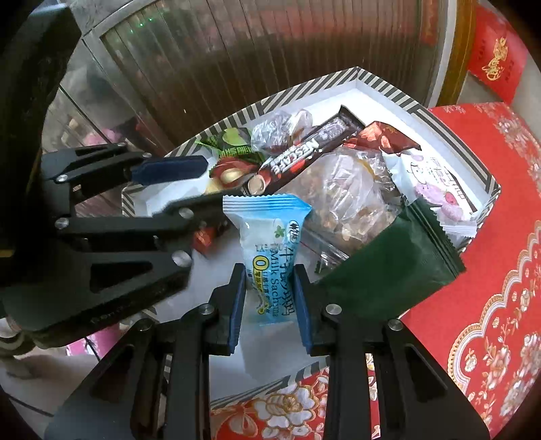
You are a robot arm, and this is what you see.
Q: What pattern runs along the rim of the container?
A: The rim has slanted dark and light stripes.
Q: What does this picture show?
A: A black gripper is holding a small packet over a container of assorted wrapped items that sits on a patterned surface.
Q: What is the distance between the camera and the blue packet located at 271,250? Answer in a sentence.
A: Looking through the camera, the blue packet located at 271,250 is about 10.5 centimeters away.
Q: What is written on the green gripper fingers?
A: The gripper fingers are black, not green, and no writing is plain to see on them.
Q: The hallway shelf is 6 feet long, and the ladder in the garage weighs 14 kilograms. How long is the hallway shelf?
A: The hallway shelf is 6 feet long.
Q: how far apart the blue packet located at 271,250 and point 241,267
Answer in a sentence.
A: distance from the blue packet located at 271,250 to point 241,267 is roughly 1.9 centimeters
